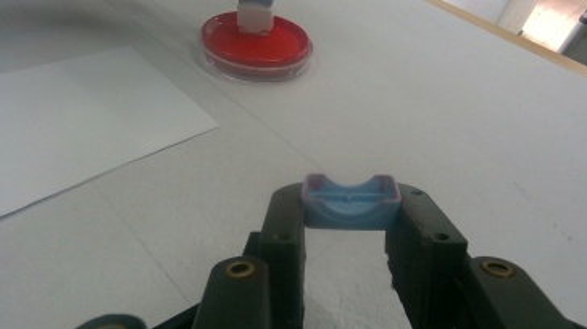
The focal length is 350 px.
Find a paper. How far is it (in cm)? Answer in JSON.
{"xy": [79, 115], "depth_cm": 18.5}
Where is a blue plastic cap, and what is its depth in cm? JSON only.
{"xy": [345, 207], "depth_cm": 8.1}
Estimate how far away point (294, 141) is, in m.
0.200
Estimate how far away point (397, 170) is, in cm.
19.8
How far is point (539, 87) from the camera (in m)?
0.297
